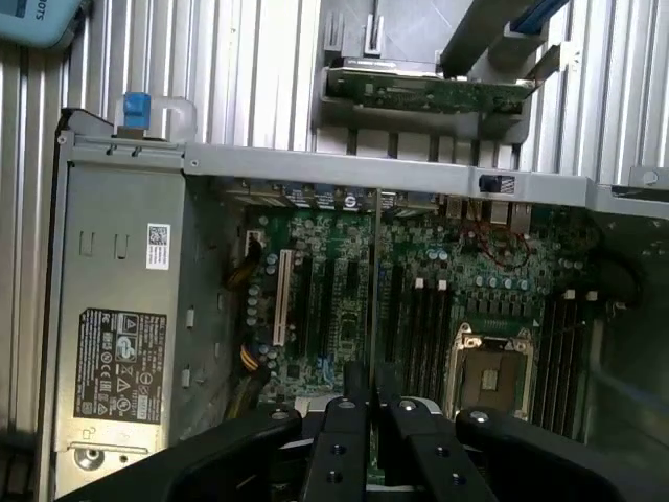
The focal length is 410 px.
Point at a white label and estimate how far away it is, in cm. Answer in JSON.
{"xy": [159, 232], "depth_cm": 23.2}
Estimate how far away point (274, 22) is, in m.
0.390
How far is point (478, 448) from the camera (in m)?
0.098
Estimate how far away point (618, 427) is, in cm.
34.3
